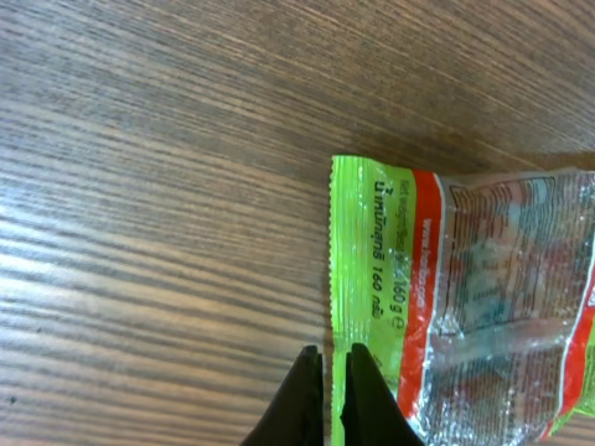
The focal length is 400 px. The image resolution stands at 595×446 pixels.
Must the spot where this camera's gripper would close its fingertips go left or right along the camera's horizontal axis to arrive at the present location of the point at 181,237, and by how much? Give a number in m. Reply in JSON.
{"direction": "left", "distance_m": 0.046}

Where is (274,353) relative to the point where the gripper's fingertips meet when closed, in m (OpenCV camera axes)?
(-0.017, 0.018, 0.066)

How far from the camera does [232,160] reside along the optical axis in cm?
13.0

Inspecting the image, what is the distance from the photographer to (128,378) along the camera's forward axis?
0.154 metres

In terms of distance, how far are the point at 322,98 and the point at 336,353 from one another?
0.093 m

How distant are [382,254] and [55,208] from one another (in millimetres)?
102

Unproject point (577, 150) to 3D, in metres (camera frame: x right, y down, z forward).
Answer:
(0.111, -0.029, 0.148)

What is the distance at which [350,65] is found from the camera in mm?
124

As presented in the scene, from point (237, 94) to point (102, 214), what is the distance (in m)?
0.056

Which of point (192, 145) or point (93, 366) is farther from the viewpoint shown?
point (93, 366)

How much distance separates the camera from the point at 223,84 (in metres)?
0.121

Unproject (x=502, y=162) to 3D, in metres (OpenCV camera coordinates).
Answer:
(0.077, -0.023, 0.145)

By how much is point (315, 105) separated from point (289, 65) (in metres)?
0.014

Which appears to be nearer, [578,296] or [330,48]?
[330,48]

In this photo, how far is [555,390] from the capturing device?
0.514 feet

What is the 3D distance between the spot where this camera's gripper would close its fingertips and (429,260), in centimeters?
5.7

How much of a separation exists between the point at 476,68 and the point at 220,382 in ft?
0.491

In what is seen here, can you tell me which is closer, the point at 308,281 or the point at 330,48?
the point at 330,48

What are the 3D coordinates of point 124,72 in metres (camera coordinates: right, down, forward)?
(-0.048, -0.042, 0.116)

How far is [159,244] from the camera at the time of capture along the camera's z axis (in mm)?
136

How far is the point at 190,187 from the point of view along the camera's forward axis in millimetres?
131

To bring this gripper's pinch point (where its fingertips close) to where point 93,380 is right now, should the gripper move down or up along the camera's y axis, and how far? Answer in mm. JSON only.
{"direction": "down", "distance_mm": 23}

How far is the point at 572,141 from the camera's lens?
14.7cm

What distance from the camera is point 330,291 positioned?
0.144 m

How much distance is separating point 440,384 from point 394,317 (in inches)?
1.43
